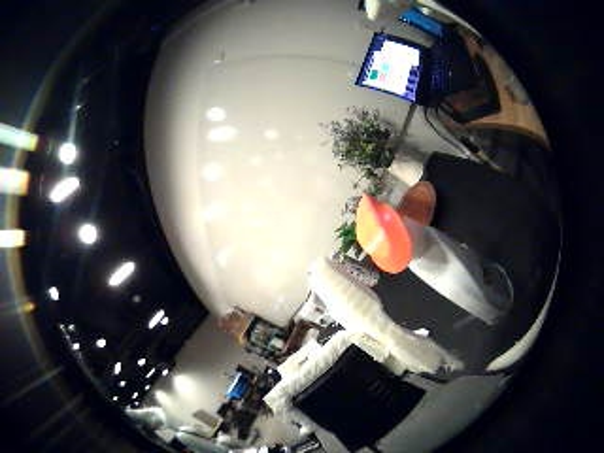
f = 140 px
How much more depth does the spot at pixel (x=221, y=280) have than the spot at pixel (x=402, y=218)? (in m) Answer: 1.992
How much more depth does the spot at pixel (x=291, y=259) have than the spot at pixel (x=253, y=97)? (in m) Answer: 0.505
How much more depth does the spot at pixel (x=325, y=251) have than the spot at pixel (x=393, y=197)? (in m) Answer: 0.327
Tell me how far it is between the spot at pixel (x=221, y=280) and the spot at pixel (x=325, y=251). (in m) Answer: 1.985
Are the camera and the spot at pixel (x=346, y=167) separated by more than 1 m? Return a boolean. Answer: false
